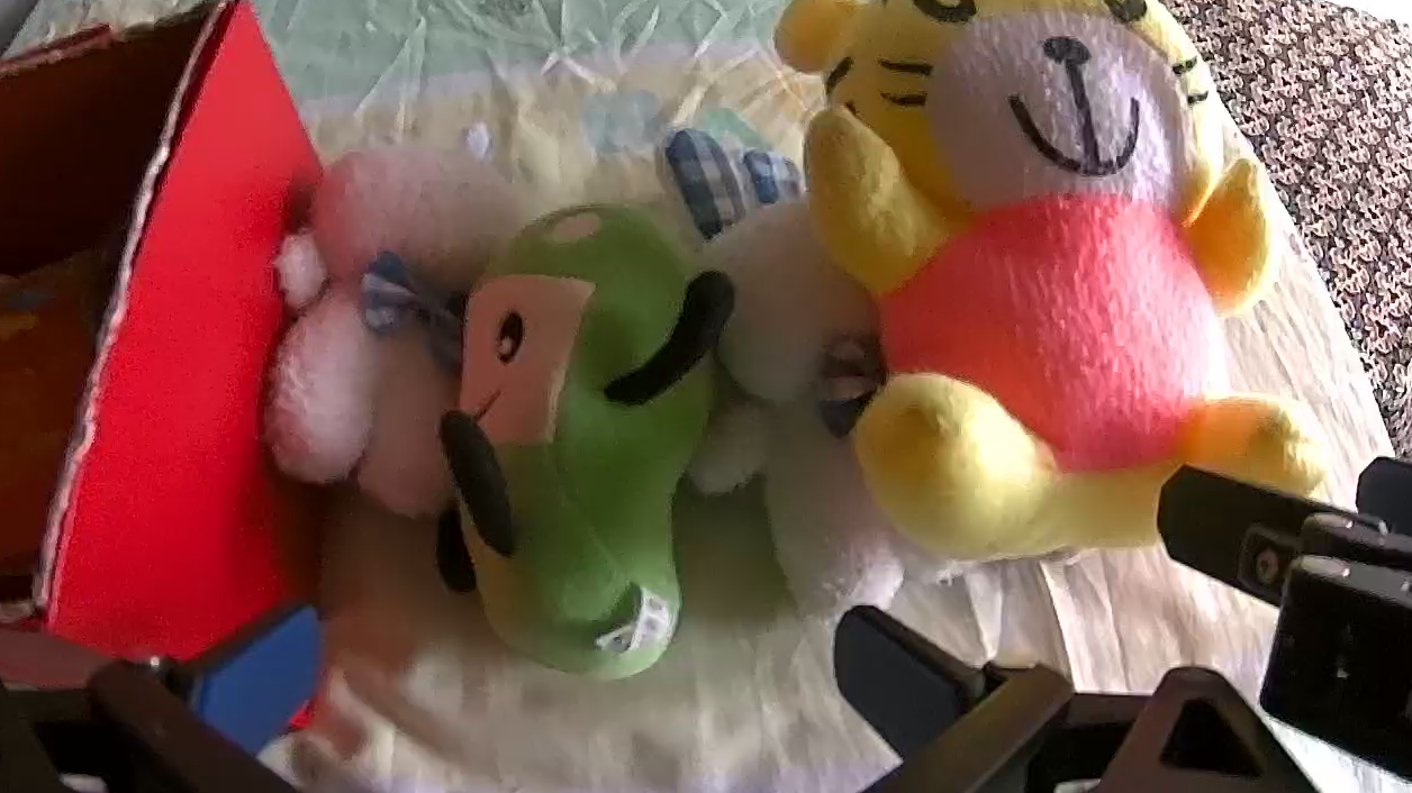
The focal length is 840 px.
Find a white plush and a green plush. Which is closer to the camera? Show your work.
White plush: pixel (796, 448), depth ≈ 22.1 cm
Green plush: pixel (591, 427), depth ≈ 19.9 cm
Comparison: 19.9 < 22.1
Closer: green plush
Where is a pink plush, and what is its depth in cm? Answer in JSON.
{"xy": [345, 381], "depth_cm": 22.6}
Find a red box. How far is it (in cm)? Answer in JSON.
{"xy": [132, 381], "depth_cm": 15.9}
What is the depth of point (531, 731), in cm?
22.6
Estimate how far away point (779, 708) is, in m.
0.22
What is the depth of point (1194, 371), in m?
0.16
